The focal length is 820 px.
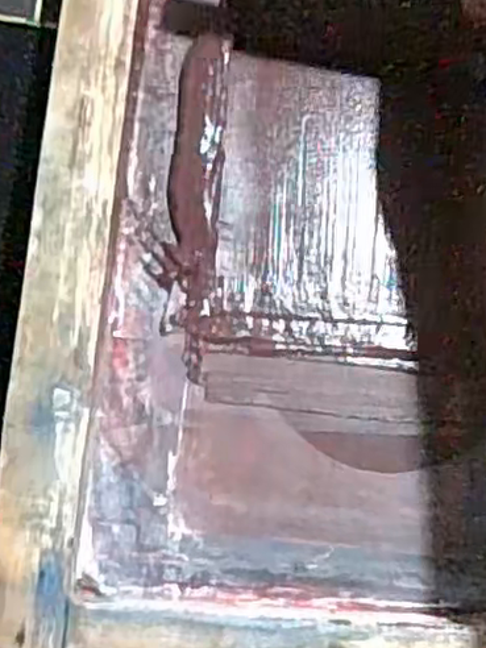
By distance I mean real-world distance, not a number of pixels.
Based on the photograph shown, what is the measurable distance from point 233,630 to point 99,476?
0.324 feet

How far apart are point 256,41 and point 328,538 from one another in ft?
0.842

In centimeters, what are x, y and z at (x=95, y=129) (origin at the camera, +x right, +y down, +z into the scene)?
(-6.8, -8.9, 39.2)

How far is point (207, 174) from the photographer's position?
1.412 feet

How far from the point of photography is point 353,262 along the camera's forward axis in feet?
1.414

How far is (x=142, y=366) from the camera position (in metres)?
0.408

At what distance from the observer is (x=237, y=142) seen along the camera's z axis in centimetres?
43.4

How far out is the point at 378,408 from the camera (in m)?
0.416

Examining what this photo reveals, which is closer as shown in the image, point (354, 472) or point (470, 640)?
point (470, 640)

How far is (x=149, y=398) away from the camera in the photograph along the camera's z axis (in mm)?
405

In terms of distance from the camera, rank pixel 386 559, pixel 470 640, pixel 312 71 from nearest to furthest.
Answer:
1. pixel 470 640
2. pixel 386 559
3. pixel 312 71

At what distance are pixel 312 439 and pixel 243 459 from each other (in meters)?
0.037

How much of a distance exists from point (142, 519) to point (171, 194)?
16.4cm

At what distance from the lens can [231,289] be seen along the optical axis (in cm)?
42.0

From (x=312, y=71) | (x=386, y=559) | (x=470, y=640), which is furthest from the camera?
(x=312, y=71)

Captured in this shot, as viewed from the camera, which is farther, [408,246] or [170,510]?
[408,246]

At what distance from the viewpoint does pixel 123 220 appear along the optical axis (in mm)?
421

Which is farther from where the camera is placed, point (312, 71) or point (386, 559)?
point (312, 71)

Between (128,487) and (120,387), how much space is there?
1.93 inches

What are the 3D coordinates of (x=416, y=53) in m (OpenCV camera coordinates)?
(0.093, -0.143, 0.443)

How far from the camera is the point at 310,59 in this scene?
0.440 meters

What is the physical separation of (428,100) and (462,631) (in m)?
0.276

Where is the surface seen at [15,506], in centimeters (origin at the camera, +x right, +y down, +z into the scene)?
(-9.9, 8.0, 35.9)
